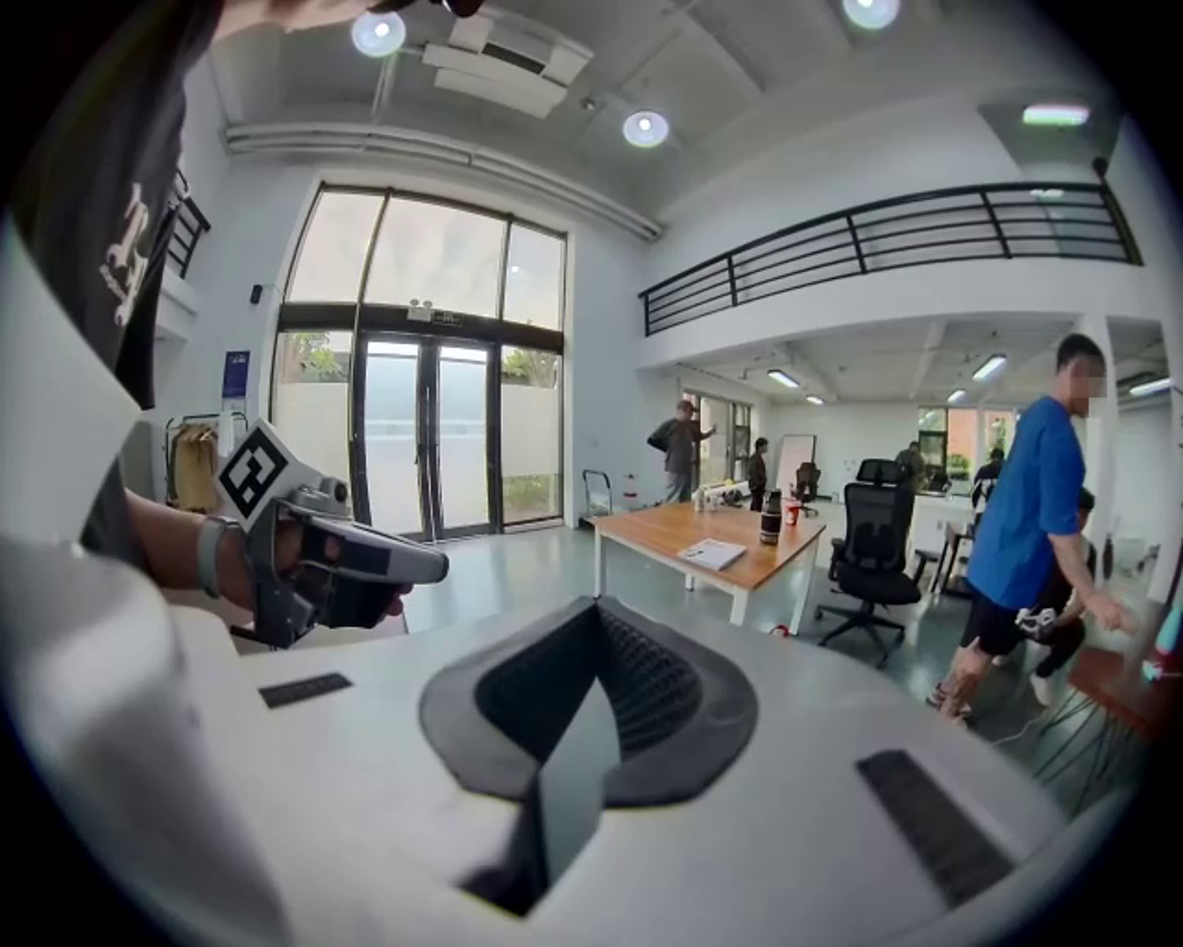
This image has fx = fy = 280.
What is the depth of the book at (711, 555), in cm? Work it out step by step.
Physical span: about 20.8 cm
Opposite edges: (685, 550), (736, 560)
Span in the image = sqrt((736 - 685)^2 + (560 - 550)^2) = 52 px
Distance from the camera = focal length * physical span / span in the image = 280 * 20.8 / 52 = 112.0 cm
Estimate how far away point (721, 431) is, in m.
6.546
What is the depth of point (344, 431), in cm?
239.4
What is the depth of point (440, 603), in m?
1.862
